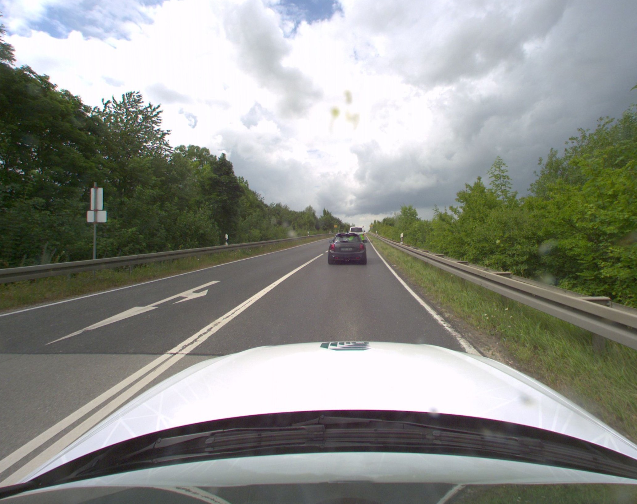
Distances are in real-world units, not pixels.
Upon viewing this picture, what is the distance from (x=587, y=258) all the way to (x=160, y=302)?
867 centimetres

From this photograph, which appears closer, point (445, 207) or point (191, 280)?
point (191, 280)

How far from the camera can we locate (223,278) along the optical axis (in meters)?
10.0

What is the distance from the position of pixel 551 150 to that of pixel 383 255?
9.74 meters

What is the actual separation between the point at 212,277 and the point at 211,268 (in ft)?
8.15

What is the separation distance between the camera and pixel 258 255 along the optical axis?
18.5 m

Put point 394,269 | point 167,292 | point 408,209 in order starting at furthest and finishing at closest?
point 408,209 > point 394,269 > point 167,292

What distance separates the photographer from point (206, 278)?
1000cm

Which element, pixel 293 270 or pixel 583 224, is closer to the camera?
pixel 583 224

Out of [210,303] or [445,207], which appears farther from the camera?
[445,207]

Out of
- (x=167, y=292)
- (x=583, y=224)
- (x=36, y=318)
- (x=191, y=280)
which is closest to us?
(x=583, y=224)

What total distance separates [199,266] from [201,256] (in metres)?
1.40

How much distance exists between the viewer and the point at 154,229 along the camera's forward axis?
47.3 ft

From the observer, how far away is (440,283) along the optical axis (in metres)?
7.58

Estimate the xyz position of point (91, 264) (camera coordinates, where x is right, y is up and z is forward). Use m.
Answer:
(-6.30, -0.31, 8.92)

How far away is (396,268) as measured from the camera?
12083mm

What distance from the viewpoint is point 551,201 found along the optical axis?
230 inches

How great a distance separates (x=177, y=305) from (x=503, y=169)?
1227 centimetres

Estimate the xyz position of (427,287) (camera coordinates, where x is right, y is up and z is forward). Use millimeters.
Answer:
(2810, -888, 7494)

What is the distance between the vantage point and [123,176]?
21703 millimetres

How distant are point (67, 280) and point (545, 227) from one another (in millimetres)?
12393

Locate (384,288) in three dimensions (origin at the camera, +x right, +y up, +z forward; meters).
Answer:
(1.78, -0.94, 7.95)

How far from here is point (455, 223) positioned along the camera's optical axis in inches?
433
